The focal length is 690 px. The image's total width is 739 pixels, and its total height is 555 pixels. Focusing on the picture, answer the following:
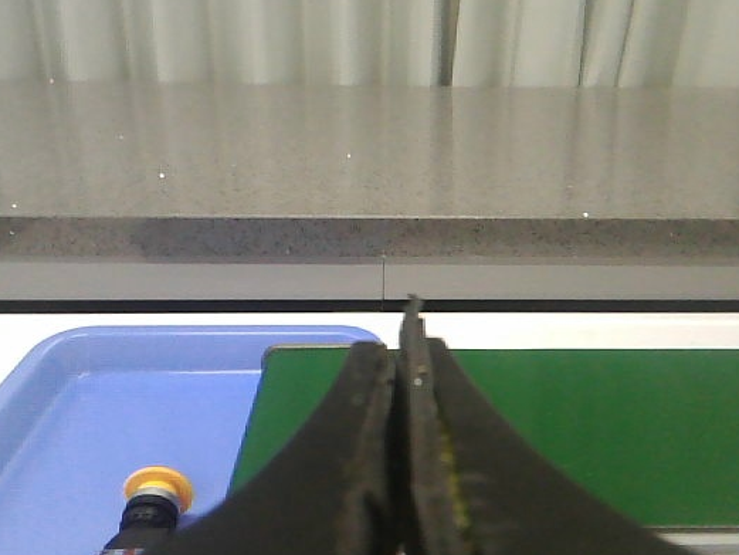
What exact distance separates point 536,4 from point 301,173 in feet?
1.904

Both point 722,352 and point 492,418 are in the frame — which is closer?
point 492,418

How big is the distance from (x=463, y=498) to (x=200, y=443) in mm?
436

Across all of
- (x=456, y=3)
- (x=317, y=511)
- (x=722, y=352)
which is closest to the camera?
(x=317, y=511)

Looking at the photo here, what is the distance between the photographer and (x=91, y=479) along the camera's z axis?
0.453 m

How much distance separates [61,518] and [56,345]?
154 mm

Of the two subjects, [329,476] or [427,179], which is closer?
[329,476]

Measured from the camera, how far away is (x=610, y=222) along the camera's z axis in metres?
0.587

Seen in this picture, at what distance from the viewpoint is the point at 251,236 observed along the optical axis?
0.612m

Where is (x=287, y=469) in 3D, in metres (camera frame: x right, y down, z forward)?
(-0.009, 0.021, 0.079)

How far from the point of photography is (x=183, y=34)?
1109 mm

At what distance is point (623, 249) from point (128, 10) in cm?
87.0

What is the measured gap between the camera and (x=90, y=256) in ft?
2.051

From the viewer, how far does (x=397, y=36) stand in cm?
110.6

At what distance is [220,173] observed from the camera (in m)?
0.715

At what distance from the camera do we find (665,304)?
62.9cm

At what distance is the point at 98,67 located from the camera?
3.711 ft

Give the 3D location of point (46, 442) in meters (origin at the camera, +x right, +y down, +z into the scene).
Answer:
(-0.215, 0.108, 0.485)

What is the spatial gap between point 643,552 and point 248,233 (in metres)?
0.568

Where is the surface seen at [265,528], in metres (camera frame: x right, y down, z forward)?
(-0.010, 0.023, 0.067)

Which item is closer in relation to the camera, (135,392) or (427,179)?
(135,392)

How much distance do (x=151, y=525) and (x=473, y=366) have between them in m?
0.203

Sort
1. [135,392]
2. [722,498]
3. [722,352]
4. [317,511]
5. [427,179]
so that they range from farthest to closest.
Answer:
[427,179], [135,392], [722,352], [722,498], [317,511]
